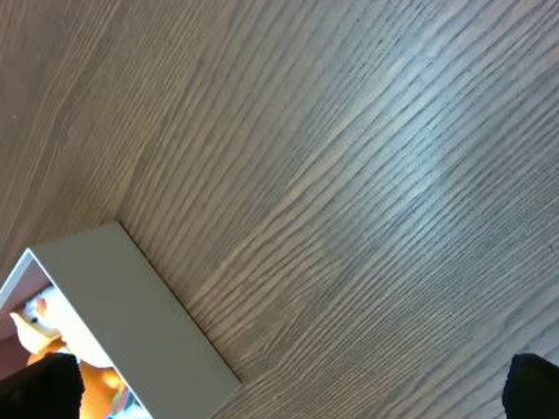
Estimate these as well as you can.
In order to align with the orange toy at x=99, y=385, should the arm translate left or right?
left
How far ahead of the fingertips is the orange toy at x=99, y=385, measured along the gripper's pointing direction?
about 23.5cm
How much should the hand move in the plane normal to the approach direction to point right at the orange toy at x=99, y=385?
left 17.4cm, then down 24.0cm
